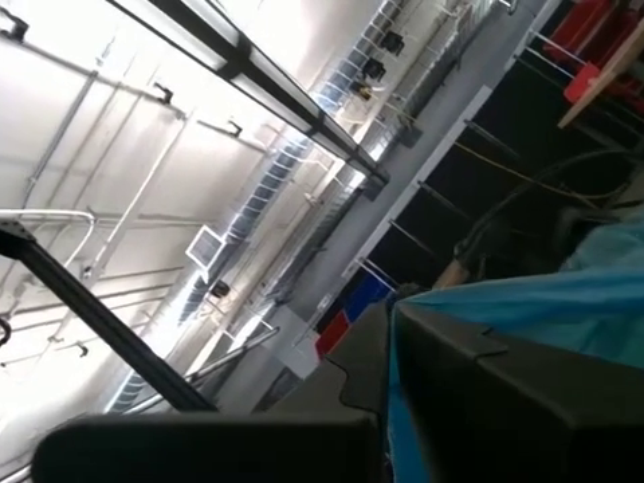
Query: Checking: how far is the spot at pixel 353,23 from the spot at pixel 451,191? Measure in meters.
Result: 1.88
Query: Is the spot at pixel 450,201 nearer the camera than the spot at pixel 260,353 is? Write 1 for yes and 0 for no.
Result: 1
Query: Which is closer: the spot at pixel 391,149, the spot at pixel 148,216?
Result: spot at pixel 148,216
